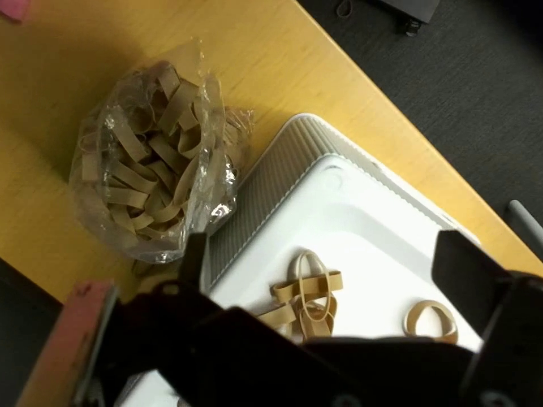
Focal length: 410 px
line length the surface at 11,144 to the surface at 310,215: 36.2 centimeters.
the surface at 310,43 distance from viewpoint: 44.0 centimeters.
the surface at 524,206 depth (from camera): 134.1 centimeters.
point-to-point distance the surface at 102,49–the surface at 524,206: 133.8 centimeters.
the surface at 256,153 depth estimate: 47.6 centimeters.
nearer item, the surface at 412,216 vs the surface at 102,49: The surface at 412,216.
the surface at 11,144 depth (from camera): 45.9 centimeters.
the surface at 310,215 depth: 32.3 centimeters.
